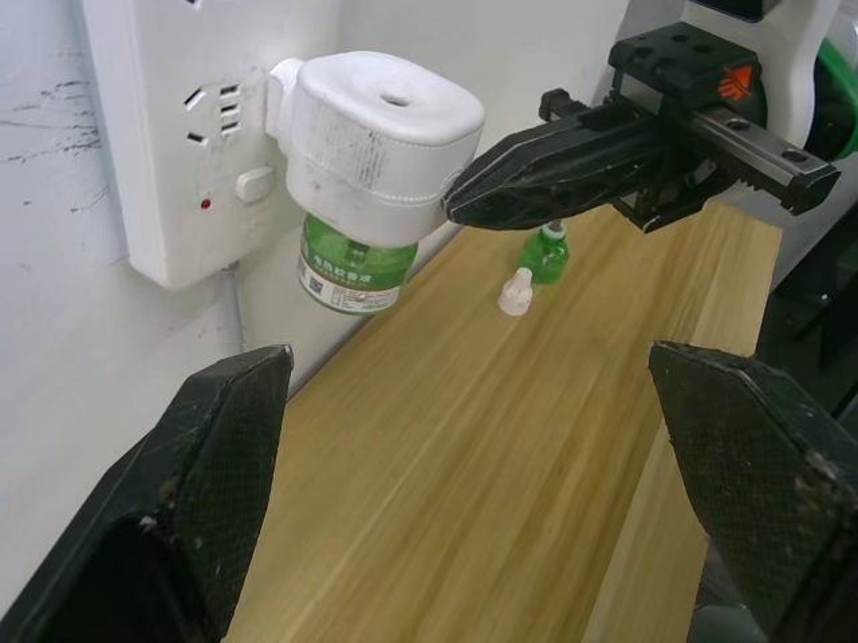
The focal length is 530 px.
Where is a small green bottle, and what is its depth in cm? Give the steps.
Location: (353, 277)
Edges: (299, 256), (403, 285)
Span in the image = √((403 - 299)² + (285 - 256)²) = 108 px
Actual span ≈ 3.8 cm
Depth = focal length · actual span / span in the image = 530 · 3.8 / 108 = 18.6 cm
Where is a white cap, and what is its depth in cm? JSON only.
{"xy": [516, 294], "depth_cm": 43.6}
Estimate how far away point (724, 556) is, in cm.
7.7
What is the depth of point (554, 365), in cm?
42.8
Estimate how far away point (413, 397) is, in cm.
39.1
